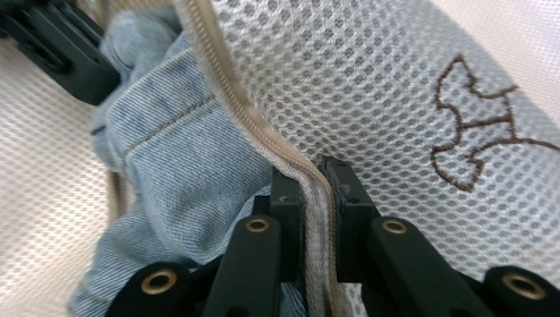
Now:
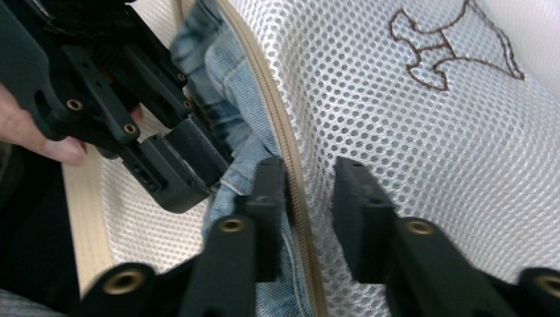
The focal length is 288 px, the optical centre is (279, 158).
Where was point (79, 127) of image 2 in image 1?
moved
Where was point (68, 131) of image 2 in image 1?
moved
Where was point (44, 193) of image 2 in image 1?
out of view
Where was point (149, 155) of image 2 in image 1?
moved
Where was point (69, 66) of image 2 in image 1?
moved
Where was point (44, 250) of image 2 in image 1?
out of view
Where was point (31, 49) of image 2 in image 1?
out of view
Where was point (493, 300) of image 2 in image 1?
on the gripper
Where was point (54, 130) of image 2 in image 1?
moved
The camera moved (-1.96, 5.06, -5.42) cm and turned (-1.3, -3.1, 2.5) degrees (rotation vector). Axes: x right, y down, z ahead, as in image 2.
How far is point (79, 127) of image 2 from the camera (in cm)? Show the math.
Match in image 1: it moved, so can't triangulate
Depth ≈ 12.2 cm
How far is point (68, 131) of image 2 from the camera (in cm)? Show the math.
Match in image 1: it moved, so can't triangulate
Depth ≈ 12.1 cm
